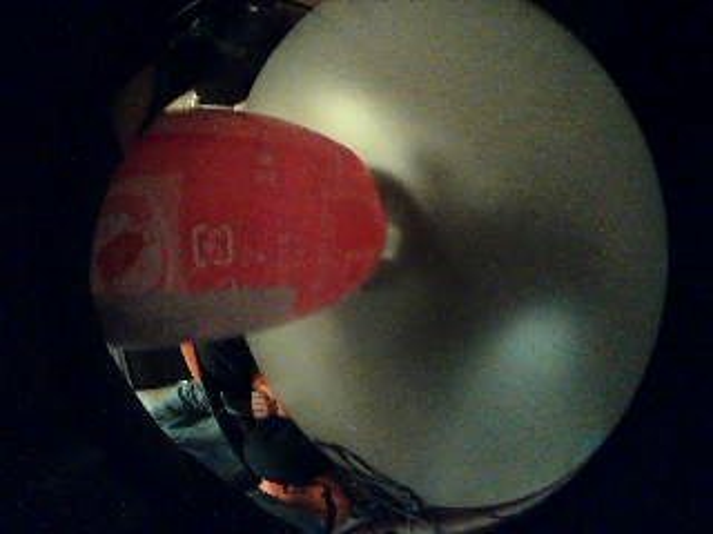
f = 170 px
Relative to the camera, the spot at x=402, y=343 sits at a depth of 0.087 m.
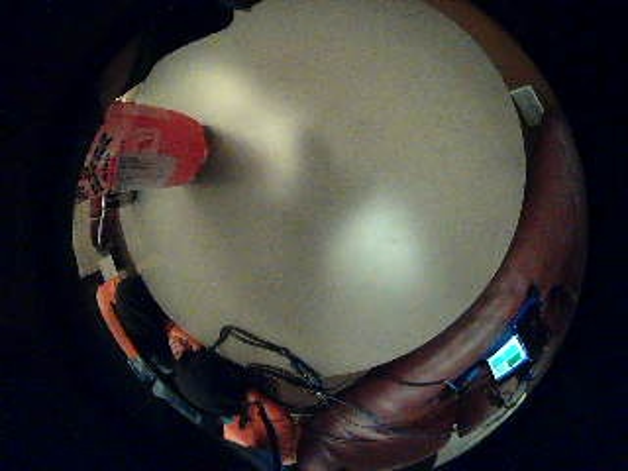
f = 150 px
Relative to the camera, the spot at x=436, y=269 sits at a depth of 0.096 m.
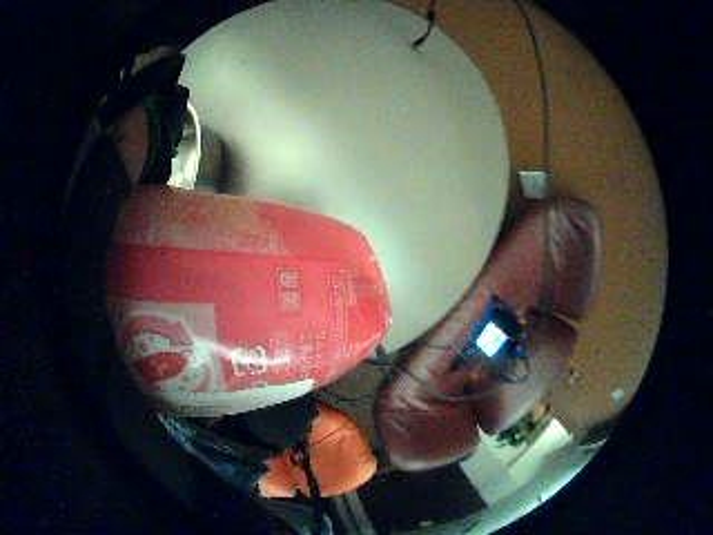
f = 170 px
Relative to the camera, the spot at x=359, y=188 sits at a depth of 0.246 m.
